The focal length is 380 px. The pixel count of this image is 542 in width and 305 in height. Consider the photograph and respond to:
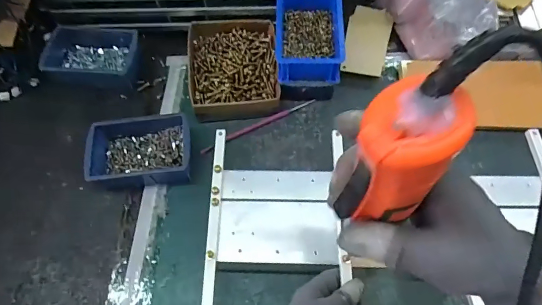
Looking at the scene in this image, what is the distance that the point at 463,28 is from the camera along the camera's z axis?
60.2cm

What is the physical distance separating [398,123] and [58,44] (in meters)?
0.69

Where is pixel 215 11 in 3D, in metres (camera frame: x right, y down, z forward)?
(-0.099, -0.254, 0.678)

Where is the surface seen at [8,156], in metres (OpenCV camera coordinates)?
(-0.415, 0.006, 0.594)

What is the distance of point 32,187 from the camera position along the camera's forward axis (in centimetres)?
56.8

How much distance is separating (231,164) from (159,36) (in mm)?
306

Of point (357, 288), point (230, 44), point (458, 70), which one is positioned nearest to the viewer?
point (458, 70)

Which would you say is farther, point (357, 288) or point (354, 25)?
point (354, 25)

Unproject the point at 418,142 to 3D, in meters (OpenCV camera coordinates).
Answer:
(0.059, -0.004, 0.151)

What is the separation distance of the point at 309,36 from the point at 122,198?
1.253ft

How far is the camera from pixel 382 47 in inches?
25.78

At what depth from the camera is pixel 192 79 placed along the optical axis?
1.985 feet

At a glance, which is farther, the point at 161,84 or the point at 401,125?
the point at 161,84

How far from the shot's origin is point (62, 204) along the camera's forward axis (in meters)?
0.55

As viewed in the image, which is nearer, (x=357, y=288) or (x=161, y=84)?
(x=357, y=288)

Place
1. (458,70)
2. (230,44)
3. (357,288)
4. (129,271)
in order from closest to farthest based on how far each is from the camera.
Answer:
(458,70), (357,288), (129,271), (230,44)

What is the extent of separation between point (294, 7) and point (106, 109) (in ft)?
1.17

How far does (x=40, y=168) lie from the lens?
1.909 feet

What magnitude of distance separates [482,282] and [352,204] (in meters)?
0.09

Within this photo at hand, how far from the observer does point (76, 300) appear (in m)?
0.49

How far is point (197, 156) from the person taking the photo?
22.56 inches

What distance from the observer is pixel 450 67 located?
13.5 centimetres

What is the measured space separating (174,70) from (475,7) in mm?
501
